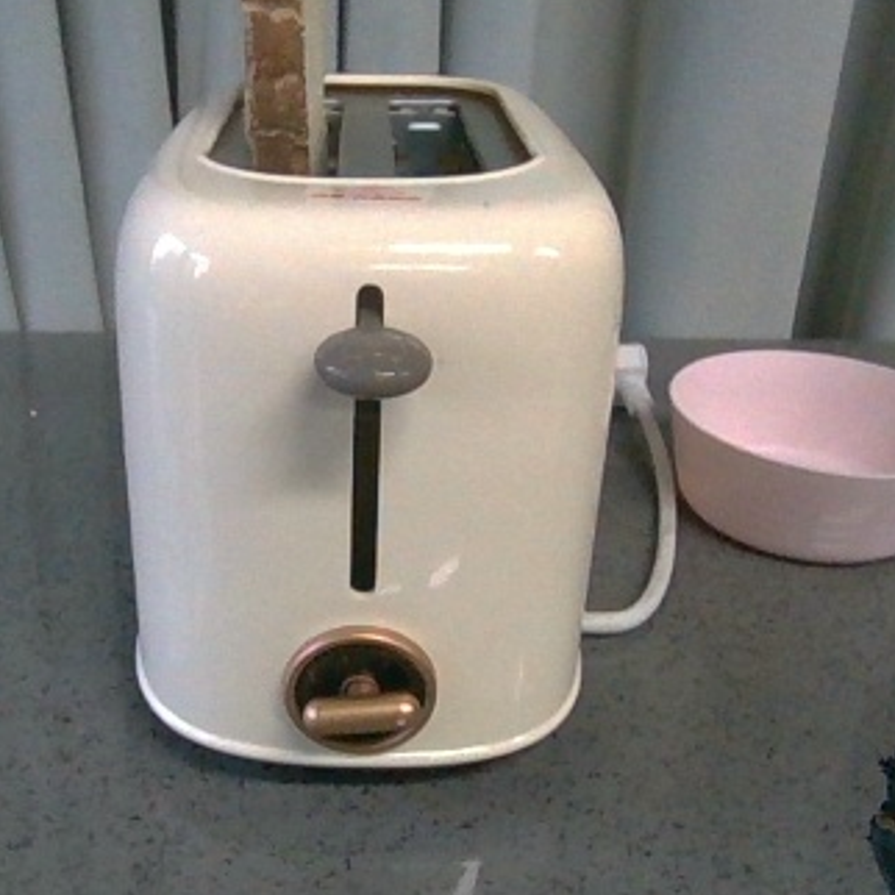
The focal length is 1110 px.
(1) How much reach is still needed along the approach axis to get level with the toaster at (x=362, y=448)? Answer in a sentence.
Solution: For the fingertips to be even with the toaster at (x=362, y=448), the arm must advance 0.147 metres.
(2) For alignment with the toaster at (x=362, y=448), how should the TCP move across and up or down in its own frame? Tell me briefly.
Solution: It's 0.004 metres right and 0.043 metres down.
